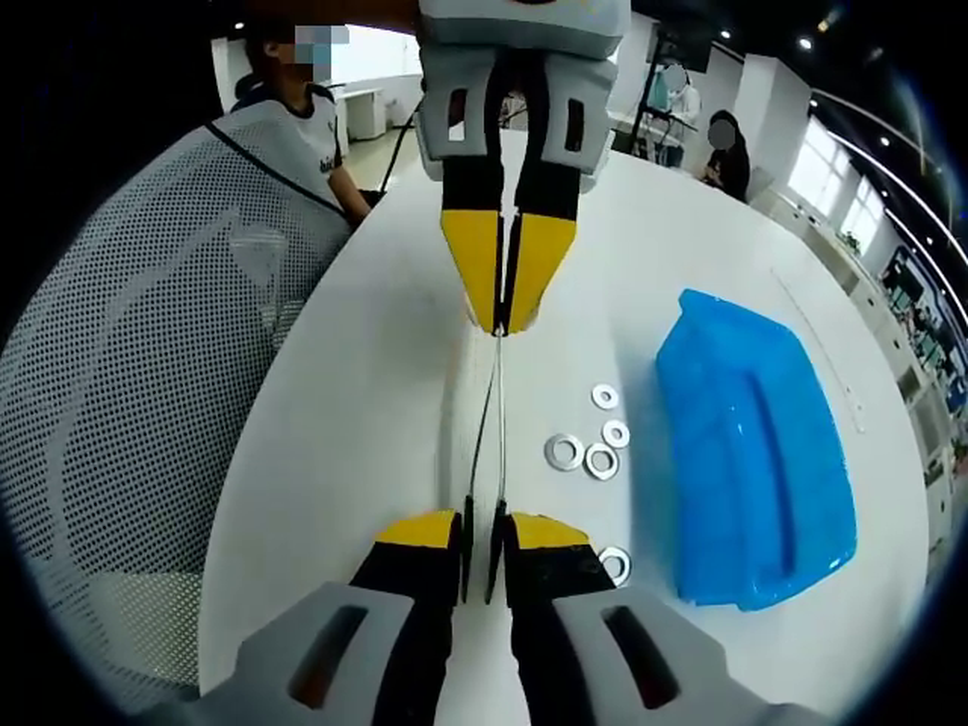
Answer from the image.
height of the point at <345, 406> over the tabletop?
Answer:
about 0.00 metres
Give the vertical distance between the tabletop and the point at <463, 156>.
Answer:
about 0.11 metres
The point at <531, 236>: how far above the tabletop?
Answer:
about 0.08 metres
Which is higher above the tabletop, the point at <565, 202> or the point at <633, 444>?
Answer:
the point at <565, 202>
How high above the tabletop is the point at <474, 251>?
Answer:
about 0.08 metres
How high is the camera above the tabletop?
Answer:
about 0.14 metres
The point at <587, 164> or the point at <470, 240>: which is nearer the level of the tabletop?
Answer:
the point at <470, 240>
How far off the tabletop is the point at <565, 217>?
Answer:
about 0.09 metres
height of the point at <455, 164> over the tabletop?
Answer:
about 0.10 metres
